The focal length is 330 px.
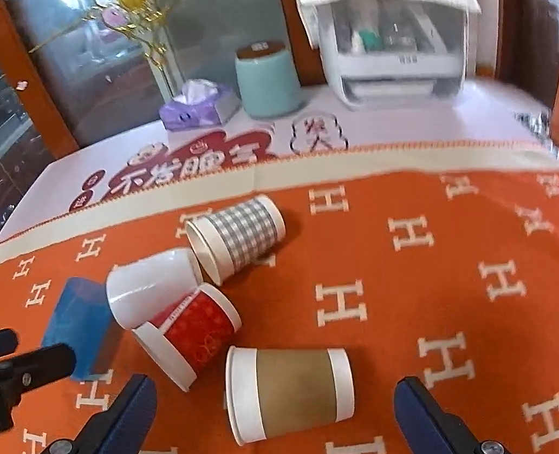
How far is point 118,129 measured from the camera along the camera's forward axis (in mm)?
804

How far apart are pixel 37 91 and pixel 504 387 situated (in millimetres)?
1066

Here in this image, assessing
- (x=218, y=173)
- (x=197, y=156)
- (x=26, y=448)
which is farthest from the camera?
(x=197, y=156)

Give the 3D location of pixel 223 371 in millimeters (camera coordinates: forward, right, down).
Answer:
(280, -52, 131)

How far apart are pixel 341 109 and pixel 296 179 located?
9.38 inches

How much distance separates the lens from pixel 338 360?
217mm

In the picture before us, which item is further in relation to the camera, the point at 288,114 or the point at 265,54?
the point at 288,114

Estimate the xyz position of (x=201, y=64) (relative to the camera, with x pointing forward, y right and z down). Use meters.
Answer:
(0.727, -0.182, -0.403)

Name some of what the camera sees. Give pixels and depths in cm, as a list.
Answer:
- white cup (149,290): 30.5 cm
- white covered appliance (390,36): 49.6 cm
- teal canister (266,79): 56.4 cm
- red paper cup (195,334): 25.3 cm
- brown-sleeved paper cup (290,393): 20.0 cm
- grey checked paper cup (236,236): 32.2 cm

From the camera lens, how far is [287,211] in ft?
1.37

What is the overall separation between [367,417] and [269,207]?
22.4 centimetres

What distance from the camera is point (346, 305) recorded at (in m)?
0.31

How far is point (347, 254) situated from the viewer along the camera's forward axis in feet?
1.15

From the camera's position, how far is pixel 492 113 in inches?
21.35

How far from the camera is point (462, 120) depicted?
1.731 feet

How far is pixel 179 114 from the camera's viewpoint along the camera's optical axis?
2.102ft

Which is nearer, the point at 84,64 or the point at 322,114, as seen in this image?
the point at 322,114

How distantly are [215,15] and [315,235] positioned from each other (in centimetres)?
59.0
